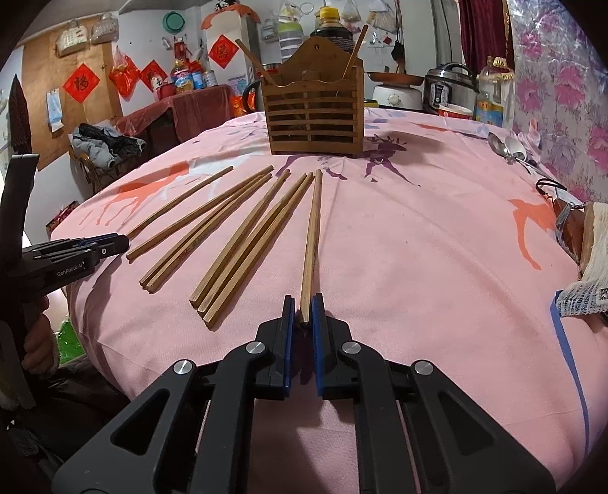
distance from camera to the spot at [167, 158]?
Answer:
47.2 centimeters
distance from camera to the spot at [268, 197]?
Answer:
23.4 centimeters
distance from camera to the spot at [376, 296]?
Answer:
12.7 centimeters
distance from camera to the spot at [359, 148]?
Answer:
31.2 centimeters
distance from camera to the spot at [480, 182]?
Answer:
22.5 centimeters
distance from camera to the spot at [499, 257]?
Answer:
13.4 centimeters
